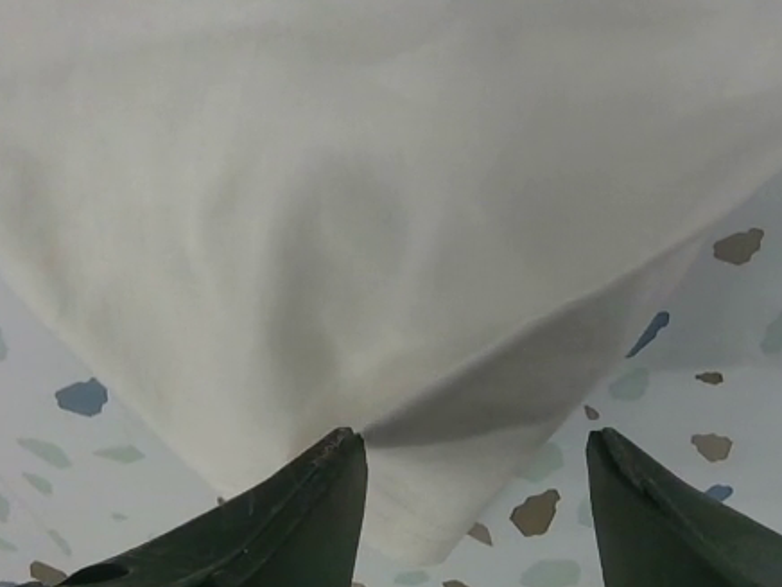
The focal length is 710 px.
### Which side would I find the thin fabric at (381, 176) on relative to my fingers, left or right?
left

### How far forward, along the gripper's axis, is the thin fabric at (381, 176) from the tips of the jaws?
1.5 in.

